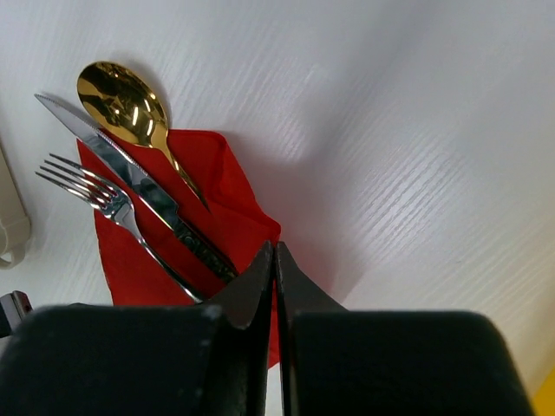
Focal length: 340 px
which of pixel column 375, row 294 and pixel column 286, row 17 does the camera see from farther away Pixel column 375, row 294.
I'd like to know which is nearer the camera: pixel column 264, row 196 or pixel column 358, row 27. Pixel column 358, row 27.
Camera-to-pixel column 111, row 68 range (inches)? ~7.2 inches.
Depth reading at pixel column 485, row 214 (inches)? ~7.4 inches.
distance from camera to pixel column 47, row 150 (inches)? ~9.0 inches.
